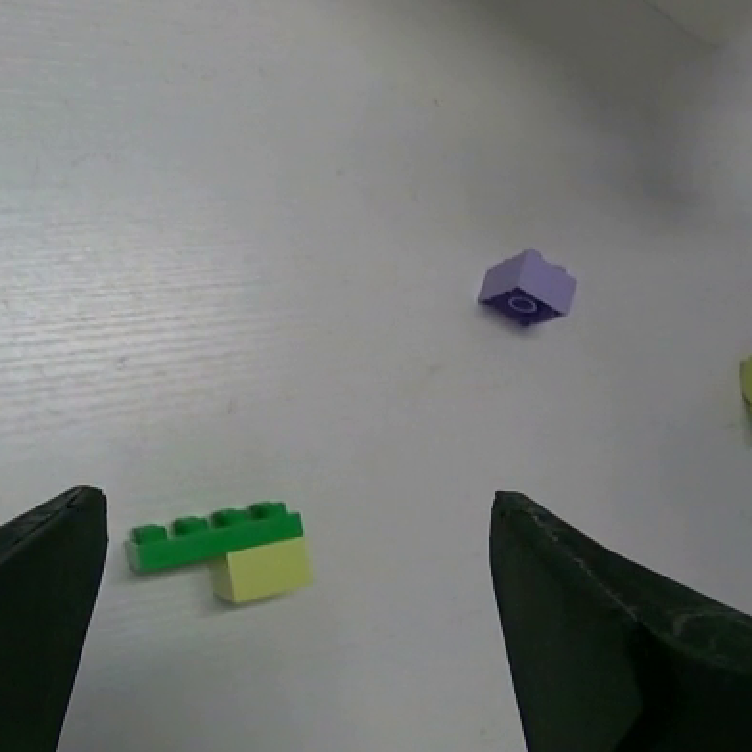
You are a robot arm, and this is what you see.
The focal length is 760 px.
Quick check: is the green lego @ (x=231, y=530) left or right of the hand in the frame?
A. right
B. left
B. left
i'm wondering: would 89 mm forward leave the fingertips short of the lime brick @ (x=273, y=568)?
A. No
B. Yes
A. No
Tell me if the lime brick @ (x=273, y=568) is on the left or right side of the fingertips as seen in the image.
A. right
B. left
B. left
